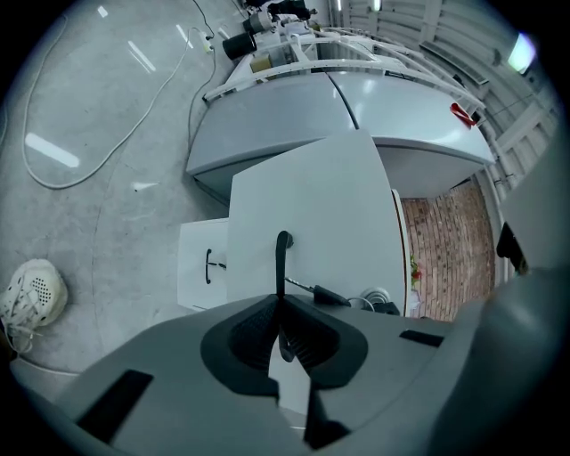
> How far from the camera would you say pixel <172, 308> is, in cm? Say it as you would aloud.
thirty-eight centimetres
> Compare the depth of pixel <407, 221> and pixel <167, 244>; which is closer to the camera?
pixel <167, 244>
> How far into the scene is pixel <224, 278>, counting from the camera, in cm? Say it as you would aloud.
thirty-nine centimetres
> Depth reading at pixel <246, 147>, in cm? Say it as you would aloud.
forty centimetres
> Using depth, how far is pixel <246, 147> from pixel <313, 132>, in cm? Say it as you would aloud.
twenty-two centimetres
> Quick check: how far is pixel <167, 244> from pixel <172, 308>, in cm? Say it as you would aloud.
twenty-five centimetres
